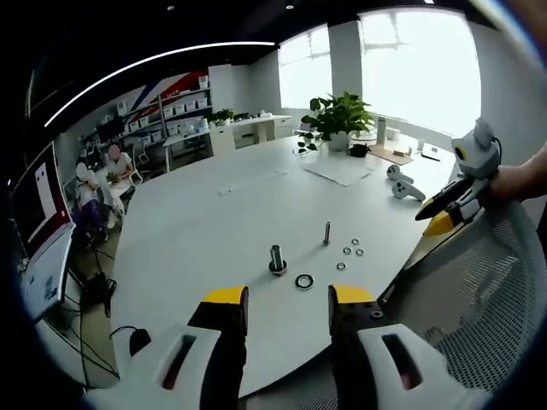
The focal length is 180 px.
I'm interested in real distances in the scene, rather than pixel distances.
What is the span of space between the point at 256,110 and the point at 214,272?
5857mm

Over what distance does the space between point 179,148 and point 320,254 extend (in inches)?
201.76

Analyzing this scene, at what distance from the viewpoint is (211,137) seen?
274.7 cm

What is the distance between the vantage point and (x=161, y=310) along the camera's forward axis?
0.261 m

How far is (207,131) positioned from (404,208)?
313.9 cm

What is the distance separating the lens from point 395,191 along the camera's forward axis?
0.548m

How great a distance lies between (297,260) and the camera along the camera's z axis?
374 millimetres

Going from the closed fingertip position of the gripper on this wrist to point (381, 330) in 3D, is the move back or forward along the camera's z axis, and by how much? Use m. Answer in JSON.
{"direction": "back", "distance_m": 0.072}

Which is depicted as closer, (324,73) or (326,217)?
(326,217)

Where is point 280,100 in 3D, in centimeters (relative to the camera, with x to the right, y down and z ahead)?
(-14.7, -279.2, 411.4)

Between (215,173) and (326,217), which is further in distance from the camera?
(215,173)

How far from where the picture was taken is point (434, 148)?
3.876 feet

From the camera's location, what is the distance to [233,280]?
336 millimetres

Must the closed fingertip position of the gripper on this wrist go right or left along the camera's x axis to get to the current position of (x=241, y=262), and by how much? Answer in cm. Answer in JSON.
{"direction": "left", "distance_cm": 9.7}

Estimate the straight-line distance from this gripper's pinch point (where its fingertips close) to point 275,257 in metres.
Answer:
0.201

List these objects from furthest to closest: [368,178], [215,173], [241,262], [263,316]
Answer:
[215,173] > [368,178] > [241,262] > [263,316]

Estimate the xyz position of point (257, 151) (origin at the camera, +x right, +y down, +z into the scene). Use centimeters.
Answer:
(-18.2, -35.5, 109.7)

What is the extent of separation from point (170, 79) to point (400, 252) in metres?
6.607

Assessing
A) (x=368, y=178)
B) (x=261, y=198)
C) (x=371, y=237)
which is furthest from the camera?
(x=368, y=178)

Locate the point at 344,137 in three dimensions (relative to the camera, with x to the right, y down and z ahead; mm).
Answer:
(341, -411, 958)

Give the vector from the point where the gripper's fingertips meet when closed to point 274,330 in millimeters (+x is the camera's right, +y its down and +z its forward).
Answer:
(-17, 151, 123)

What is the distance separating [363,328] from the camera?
0.057 metres

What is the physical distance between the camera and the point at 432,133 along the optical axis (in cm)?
167.5

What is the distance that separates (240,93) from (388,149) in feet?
17.823

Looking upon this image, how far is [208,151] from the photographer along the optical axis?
3.455 meters

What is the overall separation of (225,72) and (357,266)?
6.231 meters

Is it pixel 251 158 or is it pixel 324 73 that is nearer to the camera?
pixel 251 158
